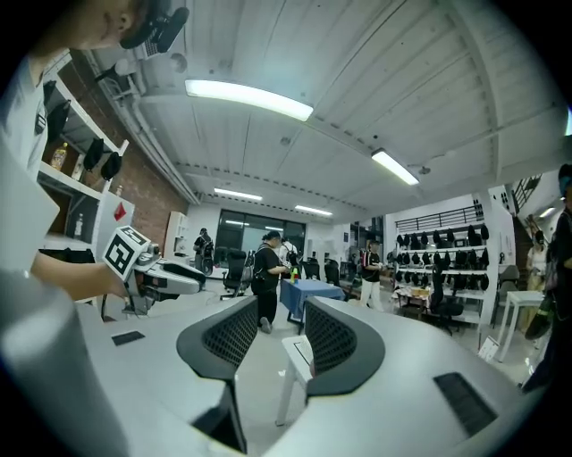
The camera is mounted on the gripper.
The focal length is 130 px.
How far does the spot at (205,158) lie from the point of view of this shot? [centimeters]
Roughly 238.2 cm.
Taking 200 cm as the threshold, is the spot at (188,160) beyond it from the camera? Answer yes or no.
Yes
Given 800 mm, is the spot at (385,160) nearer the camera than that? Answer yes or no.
No
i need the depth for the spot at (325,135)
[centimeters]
The spot at (325,135) sits about 140.2 cm away.
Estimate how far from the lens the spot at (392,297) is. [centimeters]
I'd estimate 191.1 cm.
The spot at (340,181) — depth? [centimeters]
It's about 283.8 cm away.
